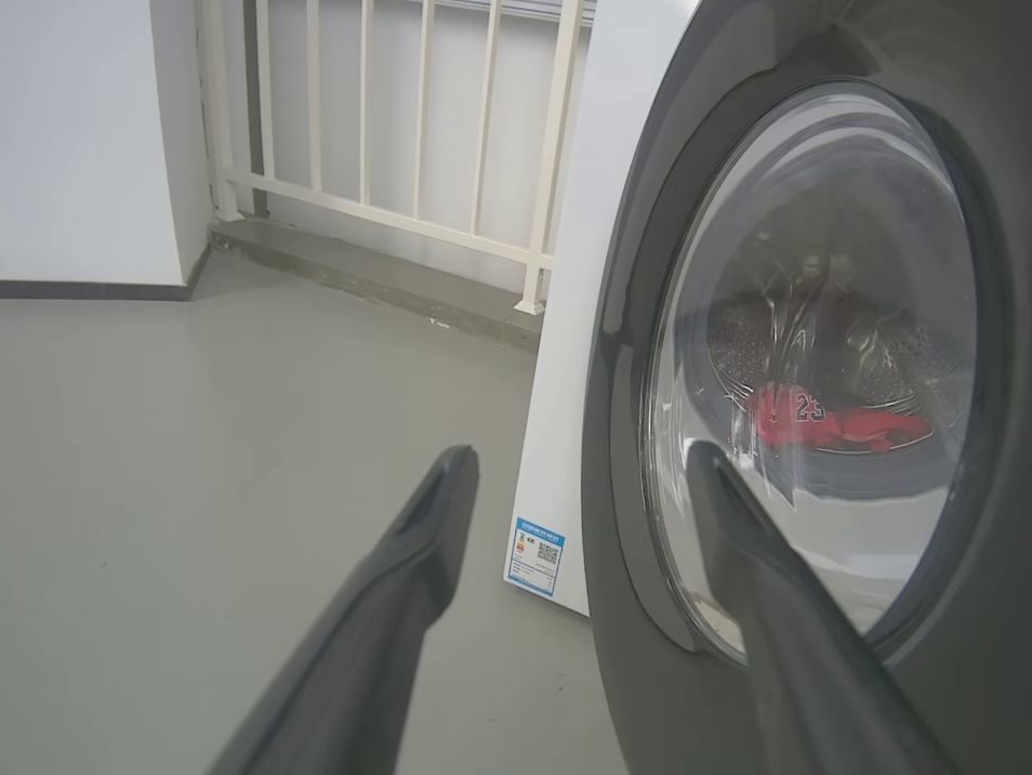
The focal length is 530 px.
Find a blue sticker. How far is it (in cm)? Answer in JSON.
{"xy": [537, 556], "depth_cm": 70.3}
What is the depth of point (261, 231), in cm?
161.3
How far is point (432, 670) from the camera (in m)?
0.634
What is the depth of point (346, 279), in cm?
152.1
